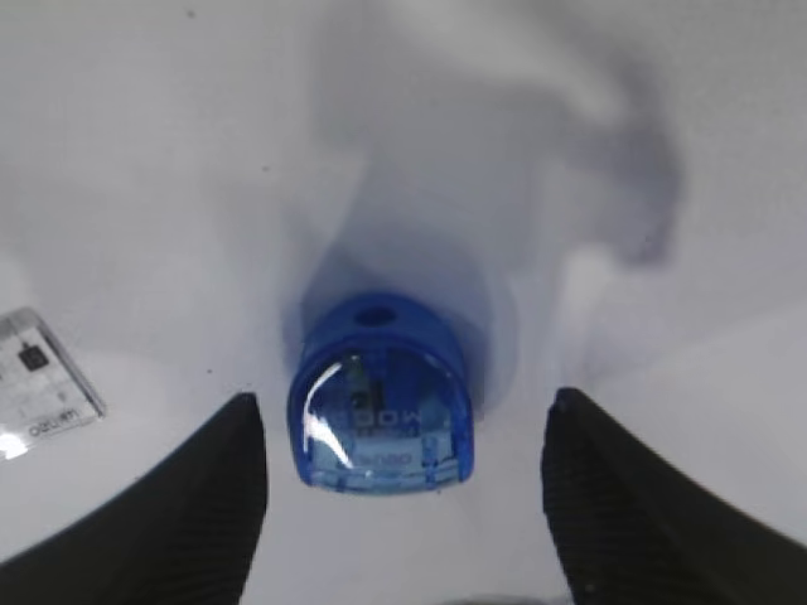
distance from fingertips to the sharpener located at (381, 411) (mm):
5
